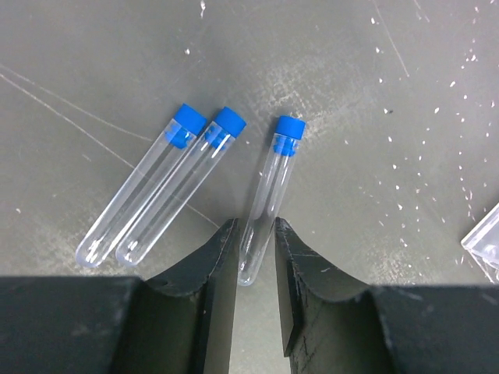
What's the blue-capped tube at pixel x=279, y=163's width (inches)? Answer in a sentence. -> The physical width of the blue-capped tube at pixel x=279, y=163 comes out to 0.5 inches.
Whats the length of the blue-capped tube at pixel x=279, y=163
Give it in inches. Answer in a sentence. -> Lengthwise, the blue-capped tube at pixel x=279, y=163 comes in at around 3.5 inches.
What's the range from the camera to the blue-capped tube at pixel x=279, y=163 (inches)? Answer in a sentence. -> Looking through the camera, the blue-capped tube at pixel x=279, y=163 is about 5.9 inches away.
